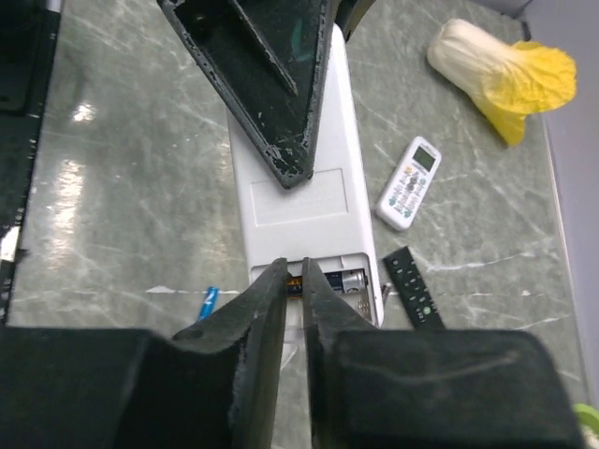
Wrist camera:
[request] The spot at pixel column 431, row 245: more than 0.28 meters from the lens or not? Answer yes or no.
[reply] Yes
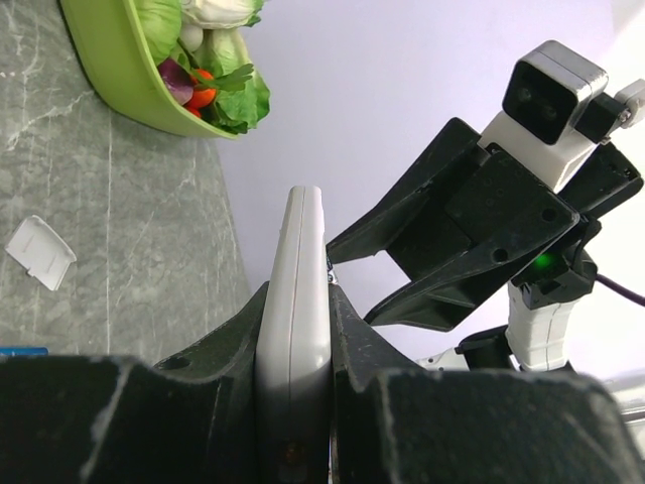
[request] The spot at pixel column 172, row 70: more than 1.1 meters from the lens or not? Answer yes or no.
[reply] No
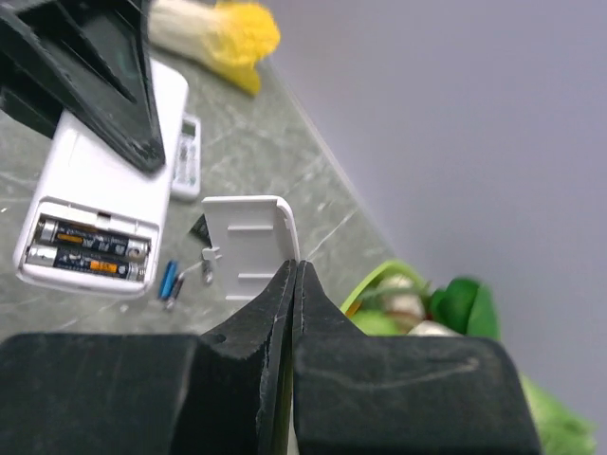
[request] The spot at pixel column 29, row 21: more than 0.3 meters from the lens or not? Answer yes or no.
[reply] No
